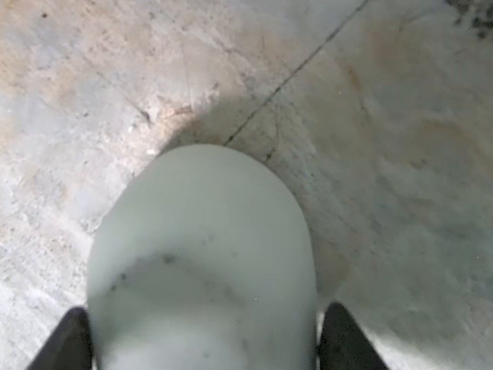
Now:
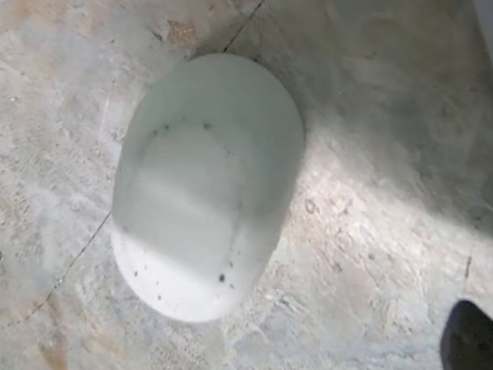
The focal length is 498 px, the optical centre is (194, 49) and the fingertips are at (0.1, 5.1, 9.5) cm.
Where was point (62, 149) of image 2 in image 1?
[18, 236]
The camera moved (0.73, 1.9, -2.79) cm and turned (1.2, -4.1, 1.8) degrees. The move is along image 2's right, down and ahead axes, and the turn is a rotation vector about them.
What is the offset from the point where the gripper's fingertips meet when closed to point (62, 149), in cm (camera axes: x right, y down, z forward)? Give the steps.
Same point in image 1: (18, 236)
Lens distortion: small
With the camera's turn undone = (18, 236) rotated by (-1.2, 4.1, -1.8) degrees = (62, 249)
Parallax in y = 249 - 149 = 100 px
Pixels from centre = 249 - 49 = 200 px
Depth = (focal length * move down - pixels from centre * move ahead) / parallax = (498 * 1.9 - 200 * (-2.79)) / 100 = (946.2 - (-558)) / 100 = 1504.2 / 100 = 15.0 cm
Right of the camera ~ -4.0 cm
Down from the camera ~ 2.8 cm
Offset = (right, down, depth) - fingertips = (-4.0, 2.8, 15.0) - (0.1, 5.1, 9.5) = (-4.1, -2.3, 5.5) cm
Between the fingers? no
